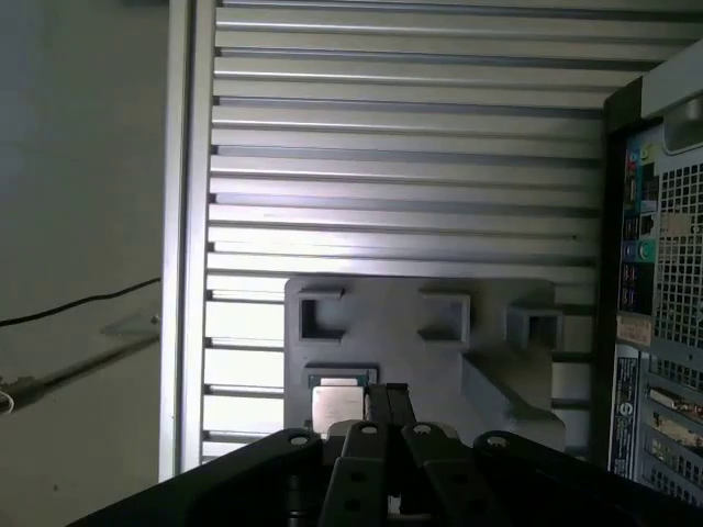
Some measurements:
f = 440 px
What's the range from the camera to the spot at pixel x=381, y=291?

~0.350 metres.

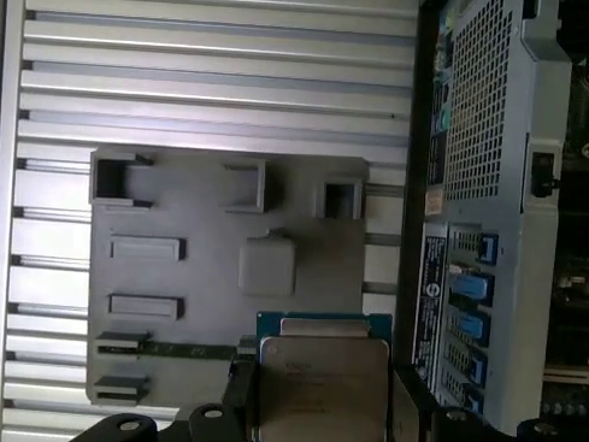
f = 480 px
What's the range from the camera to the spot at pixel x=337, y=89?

~0.381 metres.

